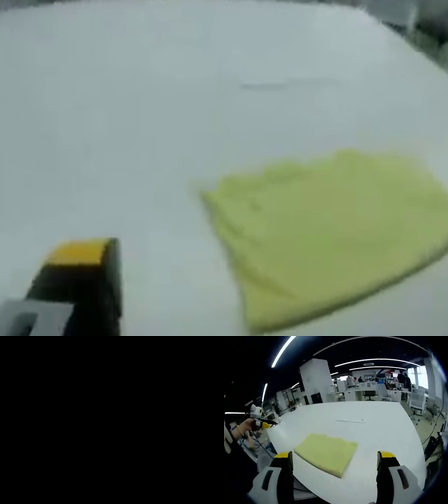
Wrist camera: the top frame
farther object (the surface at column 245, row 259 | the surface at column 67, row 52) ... surface at column 67, row 52
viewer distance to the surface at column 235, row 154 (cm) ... 48.7
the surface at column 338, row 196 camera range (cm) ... 42.9
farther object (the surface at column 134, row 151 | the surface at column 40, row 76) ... surface at column 40, row 76
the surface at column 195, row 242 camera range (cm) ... 37.9
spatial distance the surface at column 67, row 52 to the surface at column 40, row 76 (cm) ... 11.1
